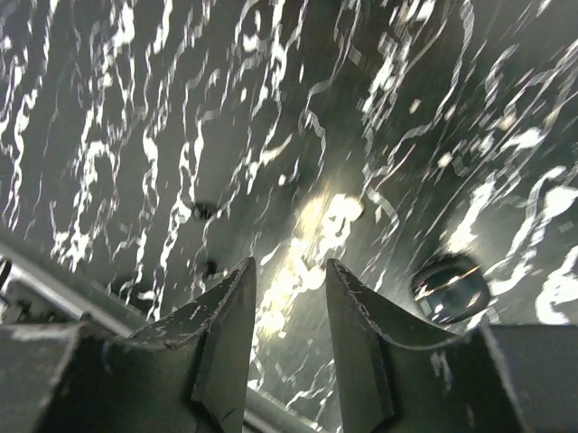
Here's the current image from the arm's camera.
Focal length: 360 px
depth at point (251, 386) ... 34.0 cm
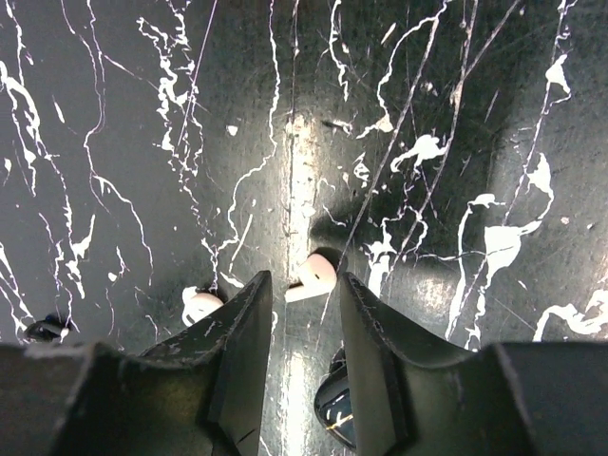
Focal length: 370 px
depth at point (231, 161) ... 17.0 cm
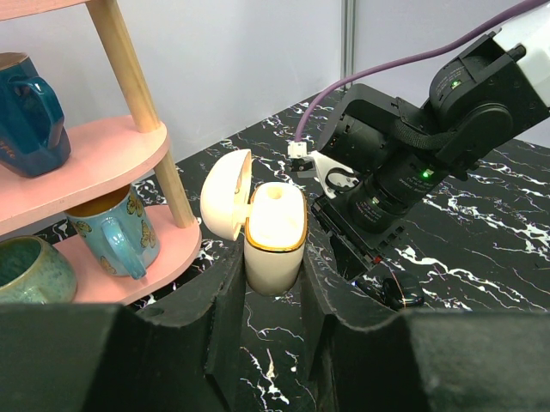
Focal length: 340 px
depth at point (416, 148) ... 28.8 cm
